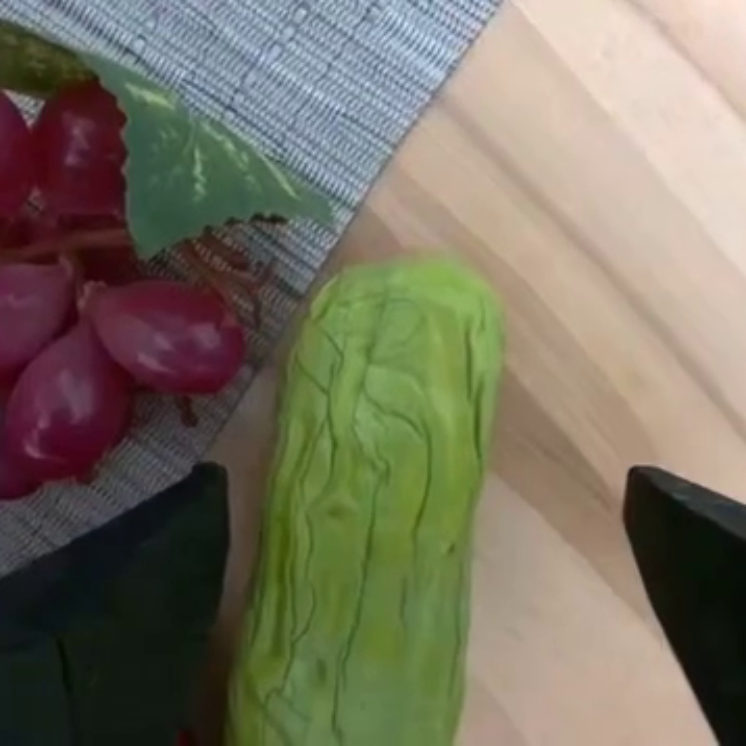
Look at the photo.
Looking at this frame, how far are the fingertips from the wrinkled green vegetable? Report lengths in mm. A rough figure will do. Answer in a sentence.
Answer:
I'd put it at 14 mm.
